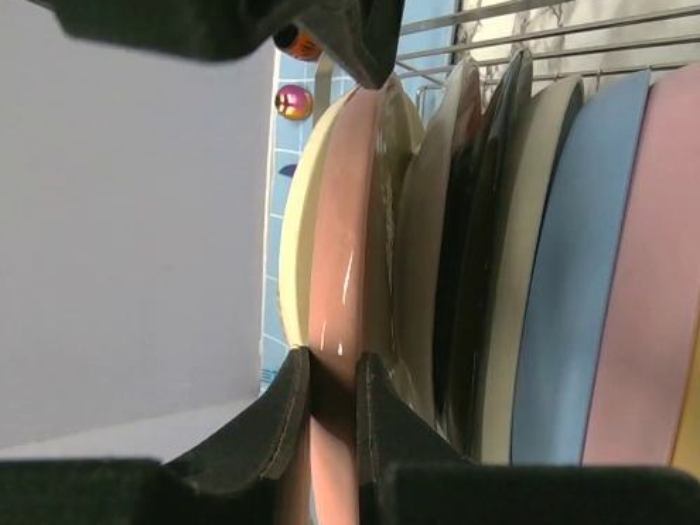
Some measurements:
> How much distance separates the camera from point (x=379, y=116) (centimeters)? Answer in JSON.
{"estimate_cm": 16.3}
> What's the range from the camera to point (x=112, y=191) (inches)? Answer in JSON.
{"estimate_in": 25.8}
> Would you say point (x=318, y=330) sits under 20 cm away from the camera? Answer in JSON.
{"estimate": true}
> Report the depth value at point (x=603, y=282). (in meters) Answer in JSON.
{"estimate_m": 0.156}
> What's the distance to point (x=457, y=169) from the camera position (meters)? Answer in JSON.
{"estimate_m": 0.207}
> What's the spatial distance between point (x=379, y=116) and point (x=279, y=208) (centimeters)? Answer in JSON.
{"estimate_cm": 56.2}
